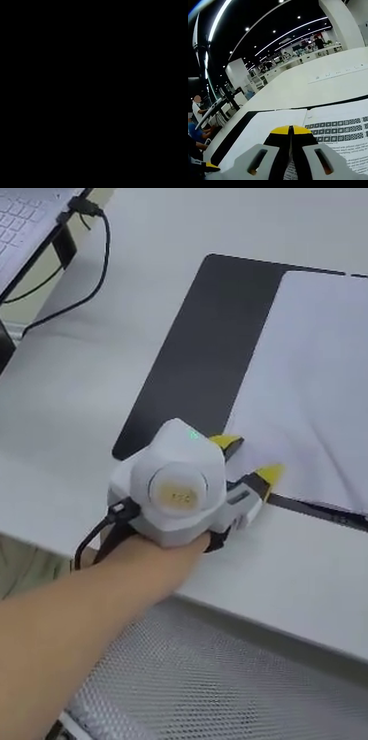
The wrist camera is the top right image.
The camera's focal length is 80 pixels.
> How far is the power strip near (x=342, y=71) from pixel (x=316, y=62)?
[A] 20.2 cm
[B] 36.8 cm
B
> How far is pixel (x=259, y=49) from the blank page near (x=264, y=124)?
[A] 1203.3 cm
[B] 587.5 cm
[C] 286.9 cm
B
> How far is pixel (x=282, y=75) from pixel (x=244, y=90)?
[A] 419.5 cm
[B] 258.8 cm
A
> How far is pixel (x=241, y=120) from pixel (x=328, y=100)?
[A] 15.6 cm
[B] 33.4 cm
B
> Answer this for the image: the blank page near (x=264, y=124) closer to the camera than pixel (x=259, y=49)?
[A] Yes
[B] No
A
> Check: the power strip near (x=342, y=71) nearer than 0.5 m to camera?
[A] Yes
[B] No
A
